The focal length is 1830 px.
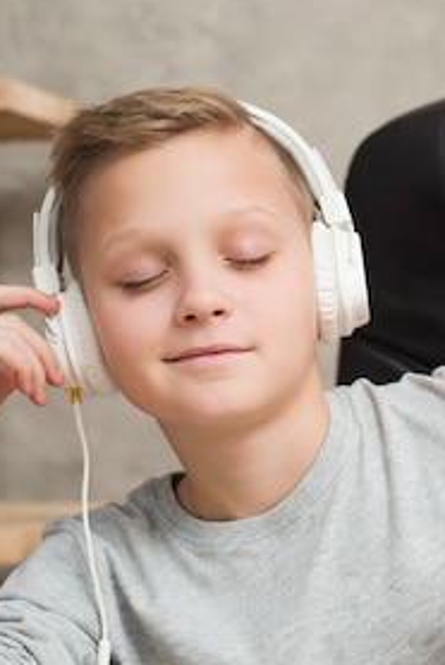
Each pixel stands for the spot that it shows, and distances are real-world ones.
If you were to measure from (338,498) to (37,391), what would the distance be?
0.75 ft

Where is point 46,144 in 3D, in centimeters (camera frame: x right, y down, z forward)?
(-25, -26, 257)

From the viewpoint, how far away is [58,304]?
4.17ft

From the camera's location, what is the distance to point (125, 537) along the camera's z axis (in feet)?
4.41

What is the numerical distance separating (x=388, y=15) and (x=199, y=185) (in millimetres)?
1194

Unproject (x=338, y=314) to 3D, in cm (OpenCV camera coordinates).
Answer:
(8, -1, 129)

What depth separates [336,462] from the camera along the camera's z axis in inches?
52.3

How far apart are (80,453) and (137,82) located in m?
0.52

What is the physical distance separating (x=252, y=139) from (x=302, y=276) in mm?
120

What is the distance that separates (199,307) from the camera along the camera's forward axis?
1.22 m

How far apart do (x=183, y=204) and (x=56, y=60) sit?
1332 mm

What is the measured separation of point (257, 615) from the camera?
127cm

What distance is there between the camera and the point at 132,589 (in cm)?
130

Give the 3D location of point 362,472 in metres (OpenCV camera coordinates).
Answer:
(0.10, 0.10, 1.34)

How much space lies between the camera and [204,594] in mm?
1291

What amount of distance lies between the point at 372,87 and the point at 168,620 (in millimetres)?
1277

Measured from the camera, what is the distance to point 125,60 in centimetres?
252

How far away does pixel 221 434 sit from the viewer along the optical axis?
1282mm

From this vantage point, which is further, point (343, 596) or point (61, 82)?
point (61, 82)

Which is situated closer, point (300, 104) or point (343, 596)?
point (343, 596)

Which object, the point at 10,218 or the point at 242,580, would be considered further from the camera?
the point at 10,218
